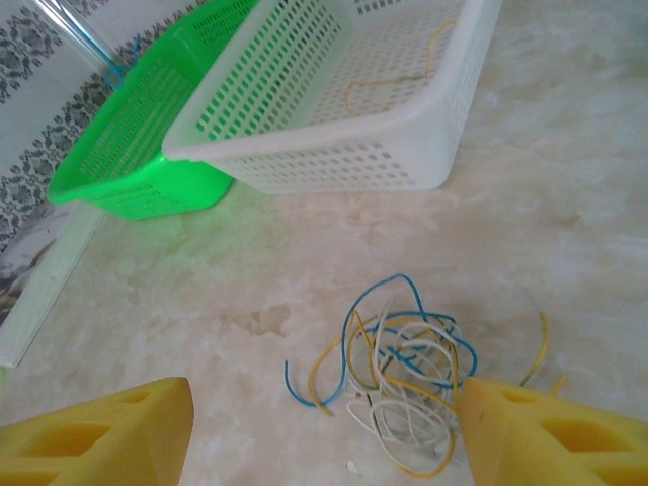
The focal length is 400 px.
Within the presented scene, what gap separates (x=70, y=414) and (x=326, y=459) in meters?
0.193

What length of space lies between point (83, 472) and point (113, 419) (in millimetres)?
15

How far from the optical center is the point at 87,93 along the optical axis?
0.753 meters

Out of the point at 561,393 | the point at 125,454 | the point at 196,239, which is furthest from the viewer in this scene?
the point at 196,239

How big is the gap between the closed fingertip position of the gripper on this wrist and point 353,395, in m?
0.165

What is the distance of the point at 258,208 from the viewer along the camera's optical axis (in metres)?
0.409

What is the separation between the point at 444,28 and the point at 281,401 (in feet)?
1.267

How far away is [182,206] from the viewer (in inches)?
17.53

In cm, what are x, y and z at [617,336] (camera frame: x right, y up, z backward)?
(14.4, -4.4, -19.4)

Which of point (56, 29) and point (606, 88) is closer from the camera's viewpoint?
point (606, 88)

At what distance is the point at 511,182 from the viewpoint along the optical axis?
0.895 feet

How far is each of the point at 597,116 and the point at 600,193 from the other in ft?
0.218

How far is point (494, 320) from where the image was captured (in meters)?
0.228

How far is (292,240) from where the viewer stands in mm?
355

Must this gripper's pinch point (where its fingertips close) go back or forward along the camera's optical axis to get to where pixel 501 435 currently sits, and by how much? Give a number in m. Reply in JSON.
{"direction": "back", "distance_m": 0.019}

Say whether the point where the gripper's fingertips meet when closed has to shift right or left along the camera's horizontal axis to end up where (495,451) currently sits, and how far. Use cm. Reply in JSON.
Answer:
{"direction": "right", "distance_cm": 3.3}

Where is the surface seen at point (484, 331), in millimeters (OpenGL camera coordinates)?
(92, -48, -228)

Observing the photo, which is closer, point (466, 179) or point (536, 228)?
point (536, 228)

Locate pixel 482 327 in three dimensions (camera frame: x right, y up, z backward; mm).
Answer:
(92, -46, -230)

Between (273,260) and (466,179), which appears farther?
(273,260)

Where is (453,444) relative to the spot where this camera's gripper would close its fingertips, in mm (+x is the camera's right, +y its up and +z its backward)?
(66, -67, -110)

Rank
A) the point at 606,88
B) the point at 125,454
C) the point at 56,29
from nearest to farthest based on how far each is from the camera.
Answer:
the point at 125,454, the point at 606,88, the point at 56,29

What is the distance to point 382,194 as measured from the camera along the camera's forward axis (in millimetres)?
330

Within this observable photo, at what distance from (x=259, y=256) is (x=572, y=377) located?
0.257m

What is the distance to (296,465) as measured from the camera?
0.240 meters

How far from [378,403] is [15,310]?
1.606 ft

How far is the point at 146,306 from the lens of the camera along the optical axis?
16.32 inches
